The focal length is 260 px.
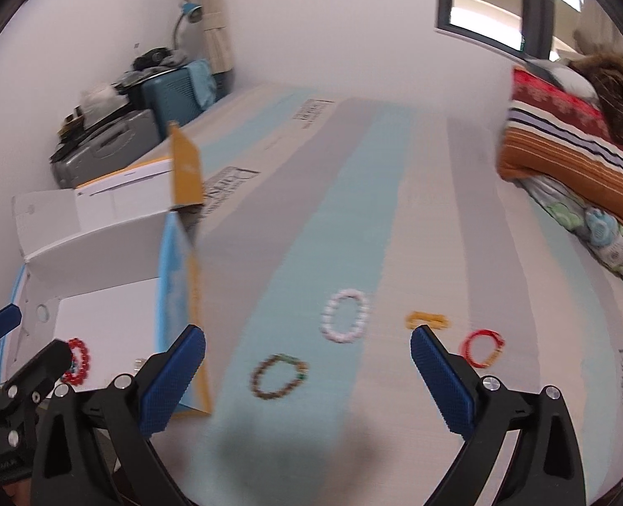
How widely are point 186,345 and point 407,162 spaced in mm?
684

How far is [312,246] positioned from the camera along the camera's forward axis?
40.9cm

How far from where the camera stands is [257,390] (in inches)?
10.05

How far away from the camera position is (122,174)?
1.408ft

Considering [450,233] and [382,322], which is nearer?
[382,322]

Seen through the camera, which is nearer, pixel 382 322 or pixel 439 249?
pixel 382 322

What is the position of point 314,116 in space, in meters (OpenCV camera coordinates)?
(0.011, -0.490, 0.831)

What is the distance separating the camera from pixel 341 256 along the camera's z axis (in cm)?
39.6

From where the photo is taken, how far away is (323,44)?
840 millimetres

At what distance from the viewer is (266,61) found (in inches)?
37.90

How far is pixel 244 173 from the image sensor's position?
22.87 inches

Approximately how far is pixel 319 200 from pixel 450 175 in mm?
395

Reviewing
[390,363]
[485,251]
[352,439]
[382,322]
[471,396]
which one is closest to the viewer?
[471,396]

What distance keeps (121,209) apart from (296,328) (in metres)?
0.465

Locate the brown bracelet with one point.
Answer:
[279, 375]

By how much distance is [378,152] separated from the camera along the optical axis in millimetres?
663

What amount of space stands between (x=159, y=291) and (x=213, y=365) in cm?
12.2

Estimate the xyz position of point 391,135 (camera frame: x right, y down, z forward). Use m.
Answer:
(0.259, -0.382, 0.743)
